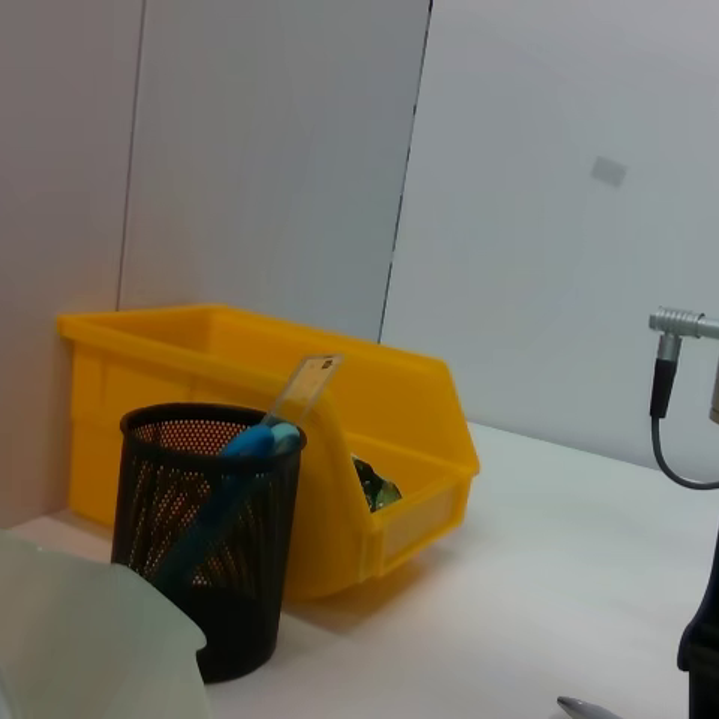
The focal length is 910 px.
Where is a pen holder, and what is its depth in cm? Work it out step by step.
Pixel: (204, 517)
Endpoints: (114, 529), (287, 554)
Span in the image = √((287 - 114)² + (554 - 529)²) = 175 px
Actual span ≈ 7.7 cm
Depth = focal length × actual span / span in the image = 910 × 7.7 / 175 = 40.0 cm
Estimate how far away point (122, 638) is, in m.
0.35
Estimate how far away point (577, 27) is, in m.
0.84
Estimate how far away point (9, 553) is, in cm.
37.8
